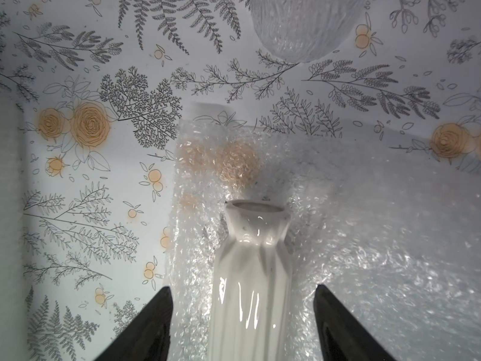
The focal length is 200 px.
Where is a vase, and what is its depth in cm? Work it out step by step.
Location: (250, 243)
Opposite edges: (213, 279), (290, 284)
Size in the image = sqrt((290 - 213)^2 + (284 - 279)^2) = 77 px
Real size ≈ 5.5 cm
Distance from the camera = focal length * real size / size in the image = 200 * 5.5 / 77 = 14.3 cm
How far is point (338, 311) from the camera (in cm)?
7.7
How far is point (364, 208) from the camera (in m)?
0.175
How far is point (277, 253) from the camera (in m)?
0.138
